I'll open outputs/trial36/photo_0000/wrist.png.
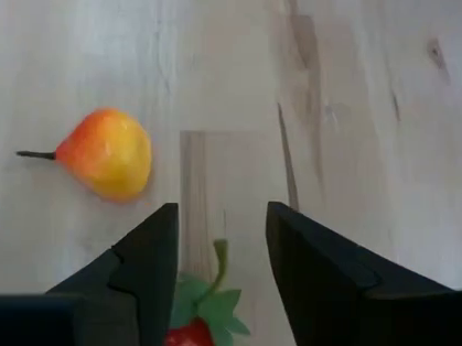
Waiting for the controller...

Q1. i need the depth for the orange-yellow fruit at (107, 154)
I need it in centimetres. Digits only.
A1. 11.2

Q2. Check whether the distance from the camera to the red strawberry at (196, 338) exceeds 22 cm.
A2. no

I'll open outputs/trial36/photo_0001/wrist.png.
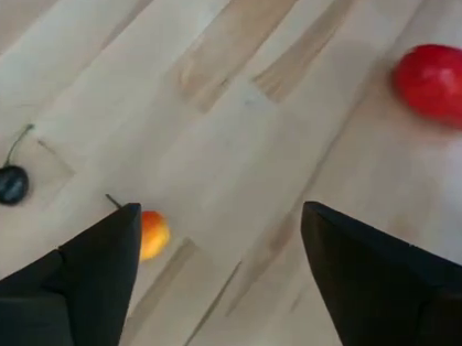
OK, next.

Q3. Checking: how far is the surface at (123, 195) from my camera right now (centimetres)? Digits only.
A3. 24.0

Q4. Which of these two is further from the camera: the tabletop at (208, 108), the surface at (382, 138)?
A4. surface at (382, 138)

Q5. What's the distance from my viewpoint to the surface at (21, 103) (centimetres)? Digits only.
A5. 22.1

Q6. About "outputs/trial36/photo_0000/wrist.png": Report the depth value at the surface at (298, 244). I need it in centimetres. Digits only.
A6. 8.4

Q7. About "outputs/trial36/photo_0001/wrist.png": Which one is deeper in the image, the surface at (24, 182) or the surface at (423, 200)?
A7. surface at (423, 200)

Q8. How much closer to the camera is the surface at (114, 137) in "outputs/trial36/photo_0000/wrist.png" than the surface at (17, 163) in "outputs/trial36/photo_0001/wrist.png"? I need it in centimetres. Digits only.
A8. 10.4

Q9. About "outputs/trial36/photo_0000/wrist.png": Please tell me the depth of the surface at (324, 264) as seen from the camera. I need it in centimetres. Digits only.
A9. 7.2

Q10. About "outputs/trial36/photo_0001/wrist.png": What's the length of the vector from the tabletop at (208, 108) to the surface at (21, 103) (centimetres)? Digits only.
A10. 13.0

